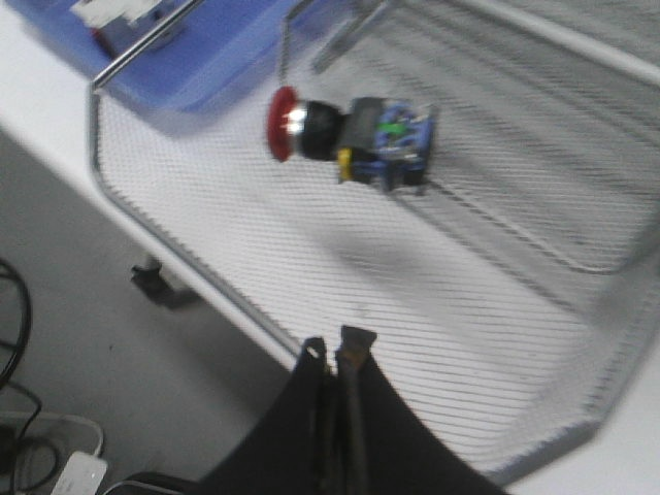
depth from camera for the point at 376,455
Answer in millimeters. 69 mm from the camera.
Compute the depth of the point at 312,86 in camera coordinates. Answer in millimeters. The depth is 379 mm.
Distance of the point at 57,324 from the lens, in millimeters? It's roughly 1022 mm from the lens.
